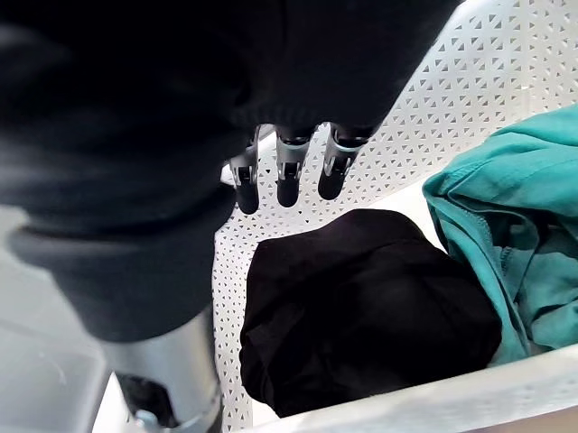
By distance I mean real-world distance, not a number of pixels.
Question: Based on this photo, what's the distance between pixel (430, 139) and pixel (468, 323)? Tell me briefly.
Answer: It comes to 194 mm.

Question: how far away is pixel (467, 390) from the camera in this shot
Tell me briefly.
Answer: Depth: 115 mm.

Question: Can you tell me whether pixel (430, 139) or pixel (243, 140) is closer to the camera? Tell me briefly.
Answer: Going with pixel (243, 140).

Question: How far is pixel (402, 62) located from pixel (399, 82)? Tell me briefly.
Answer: It's about 8 mm.

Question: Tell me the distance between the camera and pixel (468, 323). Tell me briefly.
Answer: It's about 157 mm away.

